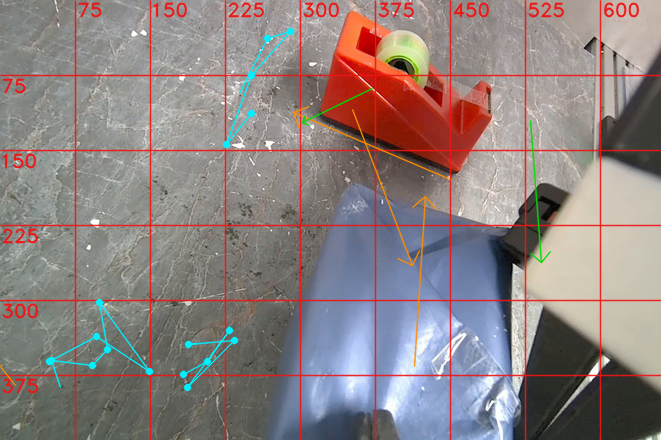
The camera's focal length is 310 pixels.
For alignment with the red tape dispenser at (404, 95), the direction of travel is right.
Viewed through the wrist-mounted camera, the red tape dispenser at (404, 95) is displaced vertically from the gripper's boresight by 0.08 metres up.
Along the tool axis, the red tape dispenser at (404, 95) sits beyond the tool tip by 0.23 metres.
